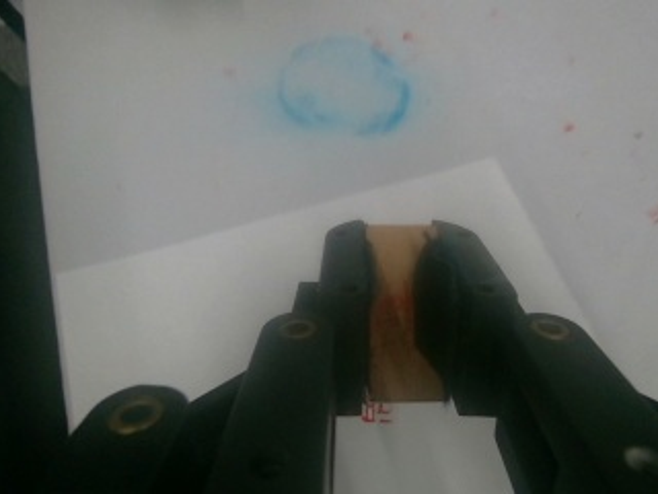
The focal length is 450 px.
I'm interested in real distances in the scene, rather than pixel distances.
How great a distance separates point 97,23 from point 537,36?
172 millimetres

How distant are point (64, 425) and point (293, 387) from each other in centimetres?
9.5

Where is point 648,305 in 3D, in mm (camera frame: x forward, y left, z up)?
(135, -102, -19)

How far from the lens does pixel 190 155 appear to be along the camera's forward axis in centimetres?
15.3

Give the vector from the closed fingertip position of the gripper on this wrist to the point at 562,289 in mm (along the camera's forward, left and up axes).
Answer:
(24, -56, -7)

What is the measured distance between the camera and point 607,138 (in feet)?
0.521

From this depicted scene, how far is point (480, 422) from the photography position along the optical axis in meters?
0.120

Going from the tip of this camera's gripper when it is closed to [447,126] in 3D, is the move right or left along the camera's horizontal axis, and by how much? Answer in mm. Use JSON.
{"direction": "right", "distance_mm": 26}

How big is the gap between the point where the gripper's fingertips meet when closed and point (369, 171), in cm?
5.2

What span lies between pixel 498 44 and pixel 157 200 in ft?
0.467

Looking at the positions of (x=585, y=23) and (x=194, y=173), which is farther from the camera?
(x=585, y=23)

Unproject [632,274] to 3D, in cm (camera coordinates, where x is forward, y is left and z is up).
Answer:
(13.9, -9.9, -0.9)

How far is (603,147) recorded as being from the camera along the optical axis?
157 mm

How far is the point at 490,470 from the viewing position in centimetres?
11.6

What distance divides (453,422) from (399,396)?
0.041 m

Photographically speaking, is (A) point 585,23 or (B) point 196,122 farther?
(A) point 585,23

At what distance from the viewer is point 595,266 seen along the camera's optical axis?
0.459 feet

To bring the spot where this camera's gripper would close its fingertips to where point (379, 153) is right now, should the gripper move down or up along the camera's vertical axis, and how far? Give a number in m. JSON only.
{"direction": "up", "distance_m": 0.039}

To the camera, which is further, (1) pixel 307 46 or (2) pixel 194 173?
(1) pixel 307 46

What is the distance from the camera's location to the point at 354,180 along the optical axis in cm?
15.0

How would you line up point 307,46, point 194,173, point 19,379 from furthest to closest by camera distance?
point 307,46 > point 194,173 > point 19,379

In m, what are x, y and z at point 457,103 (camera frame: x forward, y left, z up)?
(0.163, -0.048, 0.053)

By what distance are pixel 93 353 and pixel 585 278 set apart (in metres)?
0.150

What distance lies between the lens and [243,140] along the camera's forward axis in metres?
0.156

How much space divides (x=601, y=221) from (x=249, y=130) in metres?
0.125

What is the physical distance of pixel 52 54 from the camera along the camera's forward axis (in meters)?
0.168

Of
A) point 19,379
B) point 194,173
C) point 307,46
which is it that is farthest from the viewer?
point 307,46
